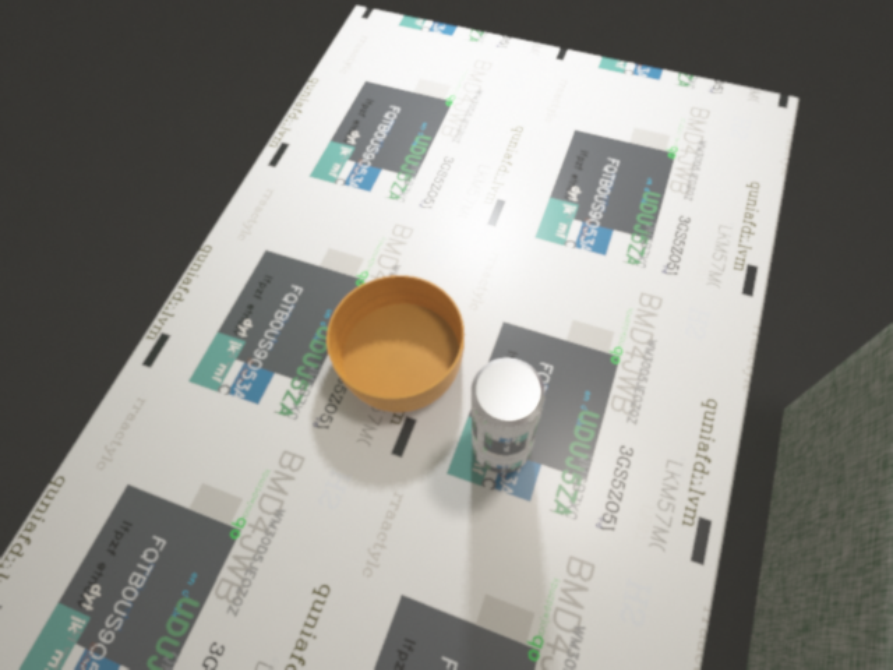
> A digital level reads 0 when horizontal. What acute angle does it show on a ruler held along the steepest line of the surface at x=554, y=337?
0°
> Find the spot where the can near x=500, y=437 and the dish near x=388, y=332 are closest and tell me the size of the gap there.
4.1 cm
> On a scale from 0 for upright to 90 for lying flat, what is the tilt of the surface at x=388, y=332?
90°
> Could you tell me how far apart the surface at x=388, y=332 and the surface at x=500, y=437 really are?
20.0 cm
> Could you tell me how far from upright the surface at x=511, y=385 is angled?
90°
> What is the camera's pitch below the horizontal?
63°
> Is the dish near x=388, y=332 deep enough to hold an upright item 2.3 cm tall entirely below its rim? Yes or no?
yes
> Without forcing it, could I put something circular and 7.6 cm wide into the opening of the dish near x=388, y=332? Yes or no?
yes
